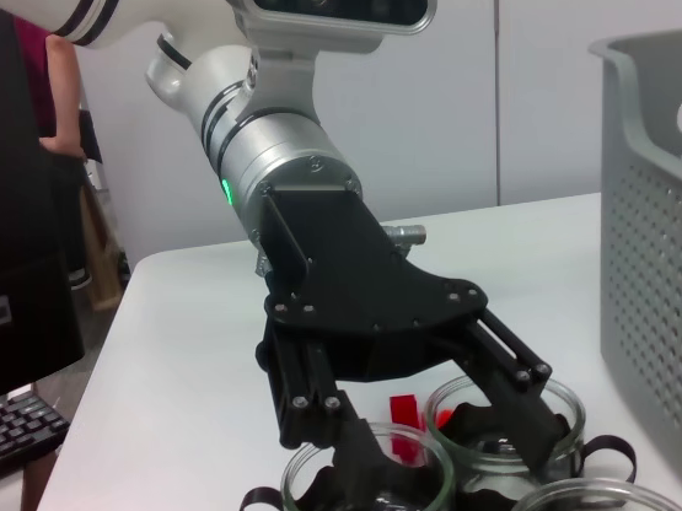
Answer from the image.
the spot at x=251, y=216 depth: 370 mm
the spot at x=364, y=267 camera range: 304 mm
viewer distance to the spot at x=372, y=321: 276 mm
